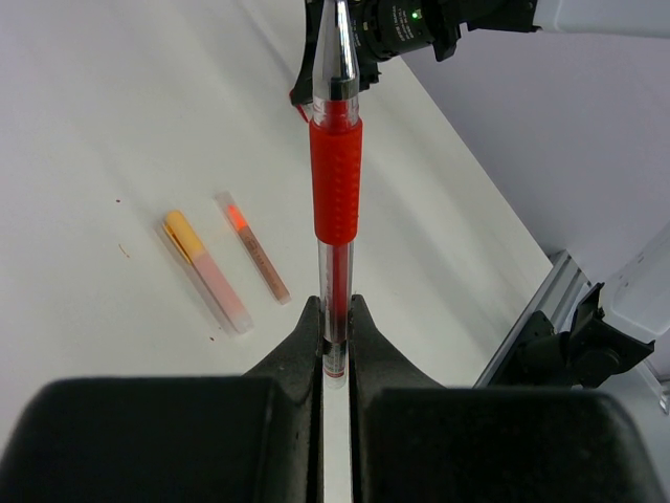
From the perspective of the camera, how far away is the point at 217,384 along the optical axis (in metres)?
0.036

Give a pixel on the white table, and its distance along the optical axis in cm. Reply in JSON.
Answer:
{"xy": [116, 116], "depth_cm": 36.6}

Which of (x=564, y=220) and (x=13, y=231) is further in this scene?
(x=564, y=220)

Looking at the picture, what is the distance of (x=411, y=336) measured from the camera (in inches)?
17.66

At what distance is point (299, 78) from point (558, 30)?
0.275m

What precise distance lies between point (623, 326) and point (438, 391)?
0.465m

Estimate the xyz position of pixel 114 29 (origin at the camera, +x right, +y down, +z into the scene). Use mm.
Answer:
(-228, -224, 408)

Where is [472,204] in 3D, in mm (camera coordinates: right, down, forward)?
(205, -76, 640)

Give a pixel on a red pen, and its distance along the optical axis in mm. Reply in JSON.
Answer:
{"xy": [335, 178], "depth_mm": 89}

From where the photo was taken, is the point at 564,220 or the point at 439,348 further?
the point at 564,220

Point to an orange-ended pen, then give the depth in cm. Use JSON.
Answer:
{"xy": [206, 270], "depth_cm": 33.9}

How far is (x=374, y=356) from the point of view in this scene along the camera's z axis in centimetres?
9.0

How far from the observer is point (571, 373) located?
0.461 m

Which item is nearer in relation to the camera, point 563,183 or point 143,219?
point 143,219

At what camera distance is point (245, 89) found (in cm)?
47.2

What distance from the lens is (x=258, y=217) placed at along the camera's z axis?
0.404 m

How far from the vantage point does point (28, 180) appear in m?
0.304

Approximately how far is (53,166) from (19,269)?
9.0 centimetres

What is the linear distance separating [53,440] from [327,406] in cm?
5.5

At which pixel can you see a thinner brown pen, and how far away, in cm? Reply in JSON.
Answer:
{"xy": [253, 263], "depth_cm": 37.9}

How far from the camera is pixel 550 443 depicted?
3.2cm
